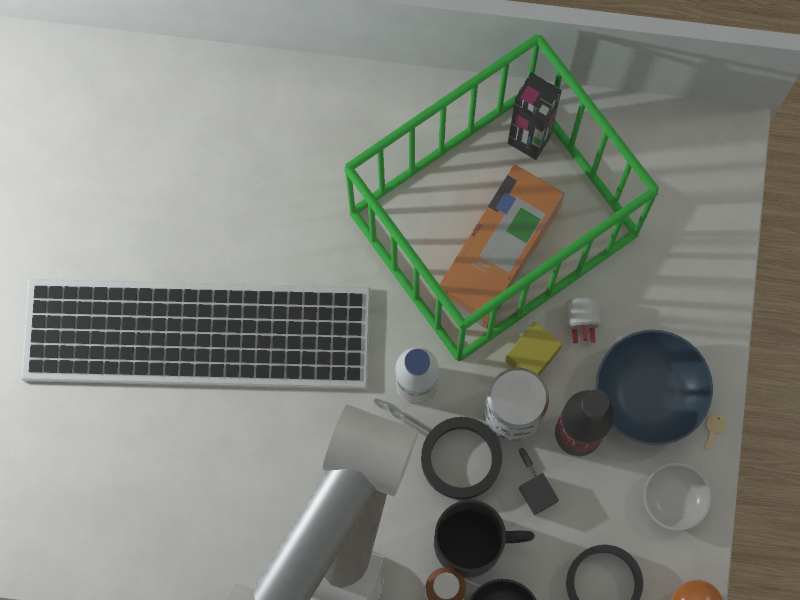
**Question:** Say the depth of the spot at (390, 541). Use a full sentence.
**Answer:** From where the picture was taken, the spot at (390, 541) is about 237 cm away.

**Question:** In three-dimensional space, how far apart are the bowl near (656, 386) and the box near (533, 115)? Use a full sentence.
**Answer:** The bowl near (656, 386) and the box near (533, 115) are 38 cm apart.

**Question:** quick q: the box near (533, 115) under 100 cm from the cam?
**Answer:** no

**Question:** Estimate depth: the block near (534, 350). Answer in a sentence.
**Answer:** The camera's distance to the block near (534, 350) comes out to 238 cm.

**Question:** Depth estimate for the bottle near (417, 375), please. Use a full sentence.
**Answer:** Measured from the camera, the bottle near (417, 375) is 227 cm away.

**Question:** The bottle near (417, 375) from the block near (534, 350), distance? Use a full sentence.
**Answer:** A straight line from the bottle near (417, 375) to the block near (534, 350) would be 18 cm long.

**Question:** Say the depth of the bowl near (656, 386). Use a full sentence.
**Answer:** From the viewpoint of this photo, the bowl near (656, 386) is 241 cm away.

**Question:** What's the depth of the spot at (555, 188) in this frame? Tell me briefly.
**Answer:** The spot at (555, 188) is at a depth of 239 cm.

